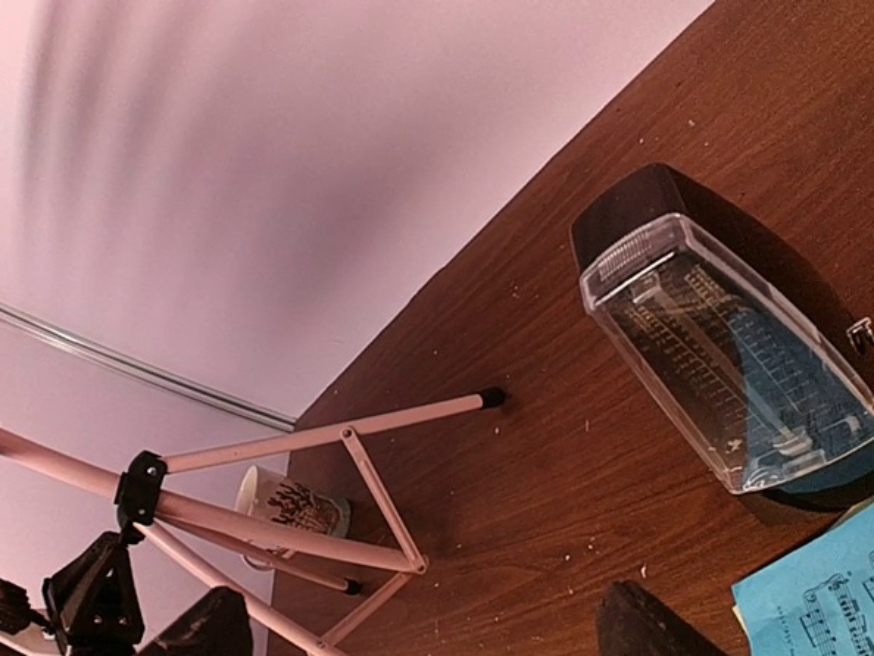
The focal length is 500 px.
- I need the black clamp seen at 139,486 at the blue page seen at 809,609. Do I move it left or right in the picture?
- Right
- Seen from the camera, does the blue page seen at 809,609 have to move closer or farther to get over to the black clamp seen at 139,486?
- Farther
- In which vertical direction within the image would the gripper move toward the blue page seen at 809,609?
- Down
